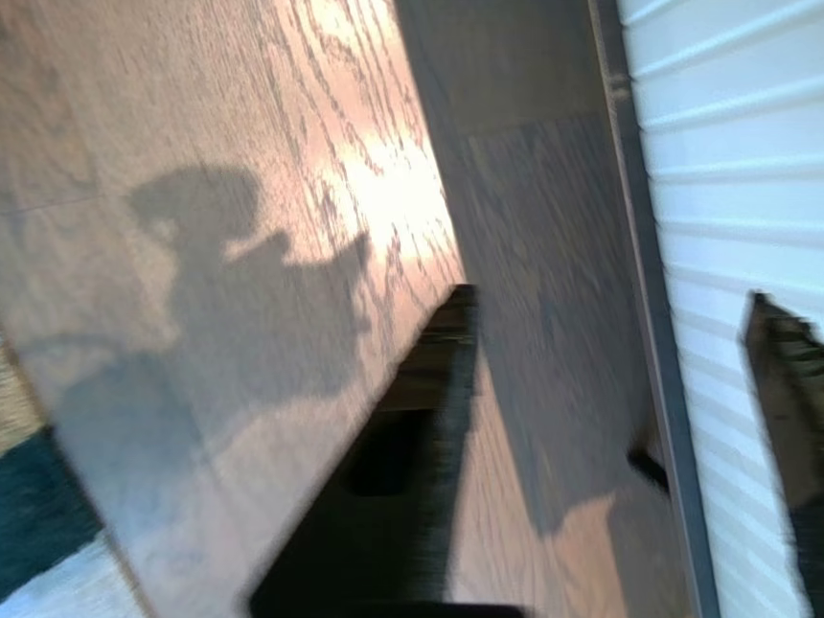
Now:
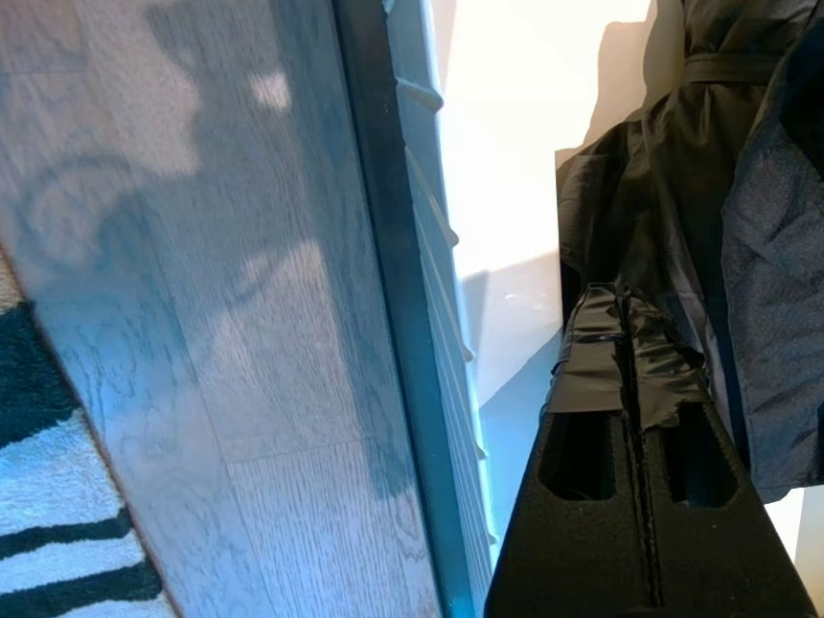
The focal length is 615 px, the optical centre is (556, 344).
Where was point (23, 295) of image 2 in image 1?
[44, 419]
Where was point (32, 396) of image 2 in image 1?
[55, 522]
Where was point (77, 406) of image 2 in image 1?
[101, 527]
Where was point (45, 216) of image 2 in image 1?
[62, 338]
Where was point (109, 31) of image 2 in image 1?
[115, 158]
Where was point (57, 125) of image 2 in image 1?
[70, 250]
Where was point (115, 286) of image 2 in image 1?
[132, 398]
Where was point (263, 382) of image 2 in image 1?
[285, 475]
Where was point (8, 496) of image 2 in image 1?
out of view
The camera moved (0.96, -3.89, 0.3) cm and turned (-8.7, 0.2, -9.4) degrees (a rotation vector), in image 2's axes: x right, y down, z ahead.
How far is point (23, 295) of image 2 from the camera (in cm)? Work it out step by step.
Same point in image 1: (44, 419)
Lens distortion: small
Corrected for the turn = (44, 419) rotated by (8.7, -0.2, 9.4) degrees = (41, 241)
Shift in y = 241 - 295 = -54 px
Pixels from centre = 241 - 344 = -103 px
Depth = (focal length × move down - pixels from centre × move ahead) / shift = (615 × (-3.89) - (-103) × 0.3) / (-54) = (-2392.35 - (-30.9)) / (-54) = -2361.45 / (-54) = 43.7 cm
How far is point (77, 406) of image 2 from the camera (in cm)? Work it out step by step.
Same point in image 1: (101, 527)
Lens distortion: small
Corrected for the turn = (101, 527) rotated by (8.7, -0.2, 9.4) degrees = (93, 356)
Shift in y = 356 - 406 = -50 px
Pixels from centre = 356 - 344 = 12 px
Depth = (focal length × move down - pixels from centre × move ahead) / shift = (615 × (-3.89) - 12 × 0.3) / (-50) = (-2392.35 - 3.6) / (-50) = -2395.95 / (-50) = 47.9 cm
